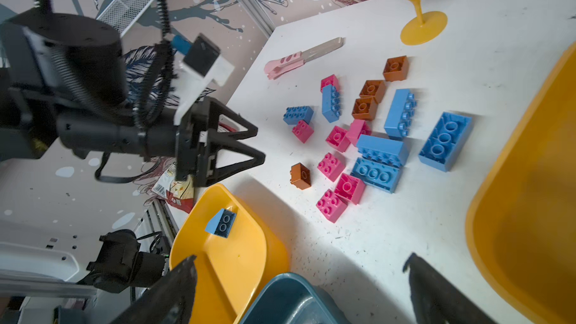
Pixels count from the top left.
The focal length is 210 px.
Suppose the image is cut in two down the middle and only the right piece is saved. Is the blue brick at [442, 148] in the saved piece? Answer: yes
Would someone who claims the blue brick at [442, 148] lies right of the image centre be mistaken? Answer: no
